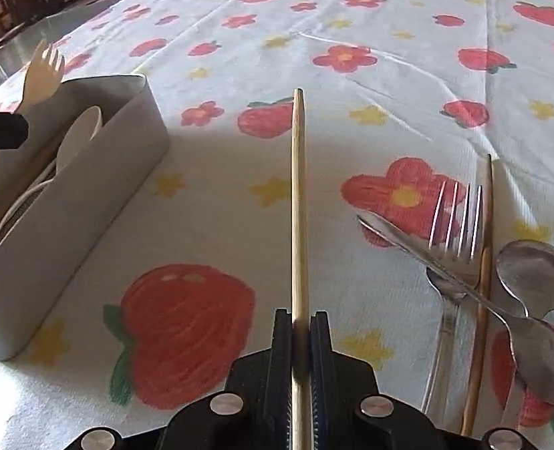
**Question:** which is nearer, pixel x=117, y=276 or pixel x=442, y=31
**Answer:** Pixel x=117, y=276.

**Question:** what depth is the tablecloth at x=437, y=41 at
Don't guess: give not visible if it isn't shown.
**Answer:** About 34.5 centimeters.

**Question:** Which would the camera see as farther away: pixel x=463, y=130 or pixel x=175, y=309?
**Answer:** Pixel x=463, y=130.

**Question:** Could you tell me how far apart the metal fork at x=450, y=241 and pixel x=249, y=225 really are? Don't guess: give not visible if it isn't shown.
**Answer:** About 10.8 centimeters.

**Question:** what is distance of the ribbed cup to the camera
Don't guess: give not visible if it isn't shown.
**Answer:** not visible

**Question:** Which is closest to the camera between the wooden chopstick at x=298, y=241 and pixel x=281, y=104? Don't guess: give not visible if it isn't shown.
**Answer:** The wooden chopstick at x=298, y=241.

